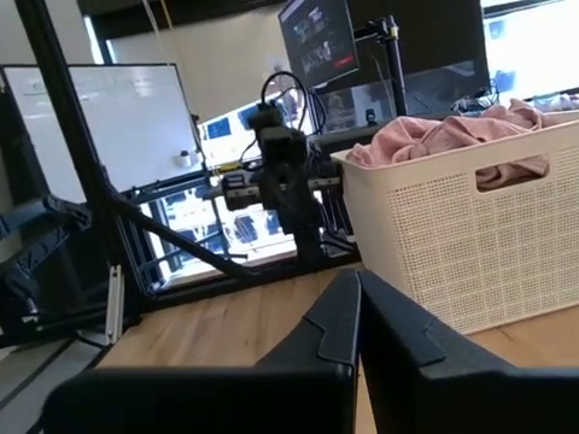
Input: Pixel [325, 322] vs pixel [153, 112]: is the first one farther from the camera? True or false?
Output: False.
Input: How far would I have to move to get from pixel [153, 112] to pixel [253, 333] in a straight line?
Output: Roughly 333.2 cm.
Input: depth from camera for pixel [188, 145]
Output: Roughly 375.8 cm.
Input: What is the depth value of pixel [525, 199]?
Output: Roughly 38.1 cm.
Input: Distance of pixel [69, 283] from the lens?
Output: Roughly 290.0 cm.
Input: the depth at pixel [499, 329]?
Output: Roughly 43.3 cm.
